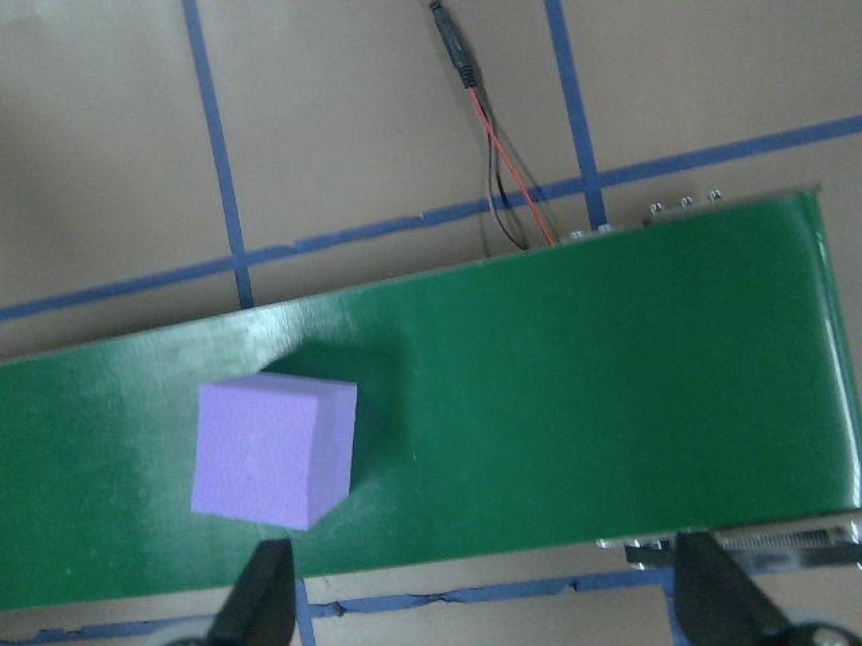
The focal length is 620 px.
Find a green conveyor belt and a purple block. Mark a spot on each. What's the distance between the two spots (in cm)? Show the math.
Green conveyor belt: pixel (648, 380), depth ≈ 30.7 cm
Purple block: pixel (274, 431), depth ≈ 29.0 cm
Gap across the image ≈ 18.2 cm
Depth gap = 30.7 − 29.0 = 1.7 cm
Total distance = √(gap across the image² + depth gap²) = √(18.2² + 1.7²) = 18.3 cm
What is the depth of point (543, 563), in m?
0.389
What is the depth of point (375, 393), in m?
0.332
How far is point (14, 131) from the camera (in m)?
0.456
